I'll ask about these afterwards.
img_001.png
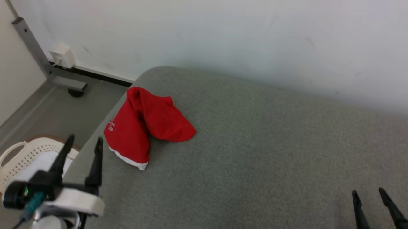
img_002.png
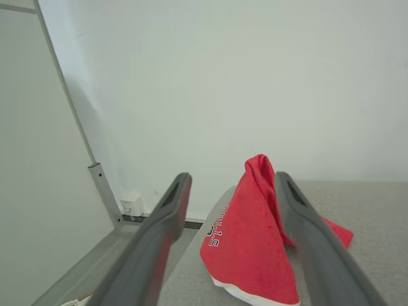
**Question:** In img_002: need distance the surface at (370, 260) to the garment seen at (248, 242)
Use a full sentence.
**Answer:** distance from the surface at (370, 260) to the garment seen at (248, 242) is roughly 16.4 cm

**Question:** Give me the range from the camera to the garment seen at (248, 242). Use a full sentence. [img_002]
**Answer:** The distance between the lens and the garment seen at (248, 242) is 23.8 cm.

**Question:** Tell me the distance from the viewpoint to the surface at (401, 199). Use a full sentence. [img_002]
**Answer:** Looking through the camera, the surface at (401, 199) is about 32.0 cm away.

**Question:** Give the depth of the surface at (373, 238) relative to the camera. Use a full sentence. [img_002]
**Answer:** Relative to the camera, the surface at (373, 238) sits at a depth of 26.0 cm.

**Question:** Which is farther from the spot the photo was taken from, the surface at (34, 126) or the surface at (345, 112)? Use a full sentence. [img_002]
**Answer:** Comparing the surface at (34, 126) with the surface at (345, 112), the object at greater depth is the surface at (34, 126).

